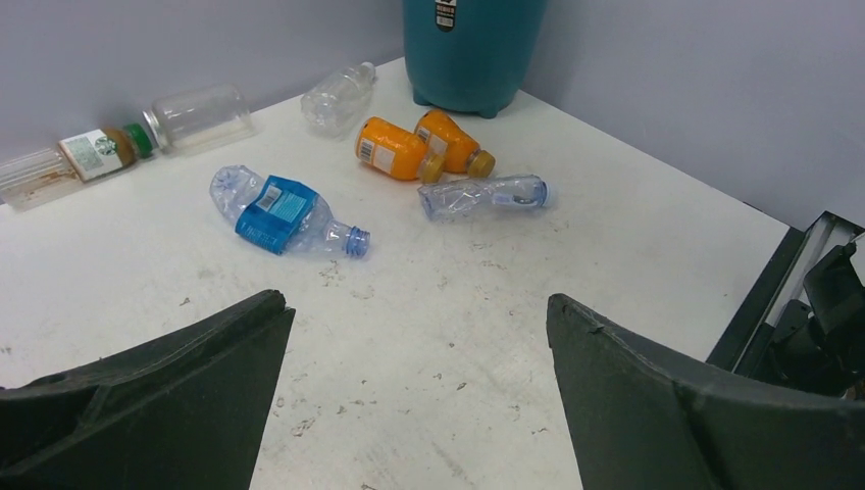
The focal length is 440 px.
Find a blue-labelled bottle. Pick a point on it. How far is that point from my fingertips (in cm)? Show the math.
Where the fingertips would meet: pixel (414, 300), depth ≈ 14.9 cm
Blue-labelled bottle: pixel (277, 213), depth ≈ 52.1 cm
Ahead = object depth - fingertip depth = 52.1 - 14.9 = 37.2 cm
Right of the fingertips ≈ -17.4 cm
Down from the fingertips ≈ -6.0 cm
Total distance = √(ahead² + right² + down²) = √(37.2² + (-17.4)² + (-6.0)²) = 41.5 cm
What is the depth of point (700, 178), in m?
0.711
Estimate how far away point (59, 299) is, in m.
0.450
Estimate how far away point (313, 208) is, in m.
0.520
